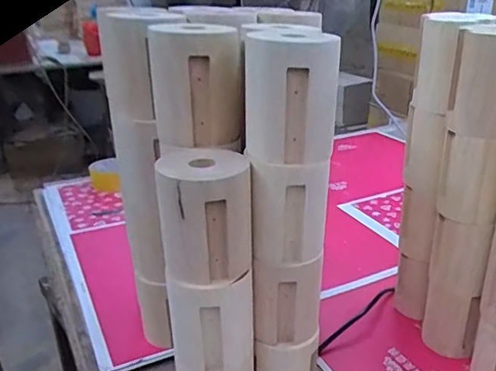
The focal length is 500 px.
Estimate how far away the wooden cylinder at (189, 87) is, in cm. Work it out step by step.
Edges: (195, 23), (195, 147)
Real span: about 11.6 cm
Apparent span = 147 - 23 = 124 px
Distance = focal length * real span / apparent span = 500 * 11.6 / 124 = 46.8 cm
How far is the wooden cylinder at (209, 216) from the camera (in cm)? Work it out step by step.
Edges: (203, 148), (203, 284)
Real span: about 12.2 cm
Apparent span = 284 - 148 = 136 px
Distance = focal length * real span / apparent span = 500 * 12.2 / 136 = 44.9 cm
